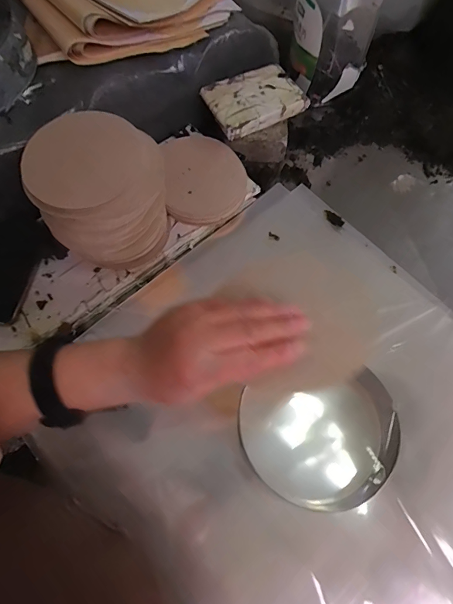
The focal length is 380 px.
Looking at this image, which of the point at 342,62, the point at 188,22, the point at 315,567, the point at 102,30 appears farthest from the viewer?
the point at 342,62

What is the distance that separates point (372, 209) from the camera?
0.602 metres

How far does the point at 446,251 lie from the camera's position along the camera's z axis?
583 millimetres

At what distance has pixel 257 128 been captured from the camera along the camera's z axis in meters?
0.589

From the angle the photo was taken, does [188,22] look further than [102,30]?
Yes

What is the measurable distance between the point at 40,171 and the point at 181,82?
27.1cm

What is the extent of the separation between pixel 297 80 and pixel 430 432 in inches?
23.54

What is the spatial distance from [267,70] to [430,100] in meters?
0.311

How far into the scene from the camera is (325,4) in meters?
0.557

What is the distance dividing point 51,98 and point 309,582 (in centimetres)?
70.1

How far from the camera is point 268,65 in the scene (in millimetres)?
628

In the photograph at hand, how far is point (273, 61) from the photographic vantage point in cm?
65.3

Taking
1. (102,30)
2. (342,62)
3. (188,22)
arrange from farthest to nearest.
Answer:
(342,62) → (188,22) → (102,30)

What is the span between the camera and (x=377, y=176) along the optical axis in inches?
24.87

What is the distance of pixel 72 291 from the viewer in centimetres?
52.4

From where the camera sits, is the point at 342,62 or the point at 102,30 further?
the point at 342,62

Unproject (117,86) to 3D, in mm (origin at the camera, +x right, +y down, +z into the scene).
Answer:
(-157, -312, 543)

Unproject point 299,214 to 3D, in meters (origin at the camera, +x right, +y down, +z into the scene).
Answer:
(0.115, -0.138, 0.590)

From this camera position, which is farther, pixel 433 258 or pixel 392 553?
pixel 433 258

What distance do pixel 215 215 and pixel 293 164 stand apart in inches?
7.07

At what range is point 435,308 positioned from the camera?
52.7 cm

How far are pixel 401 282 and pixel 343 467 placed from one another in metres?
0.271

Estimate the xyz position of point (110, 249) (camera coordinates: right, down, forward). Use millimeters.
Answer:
(-147, -66, 475)
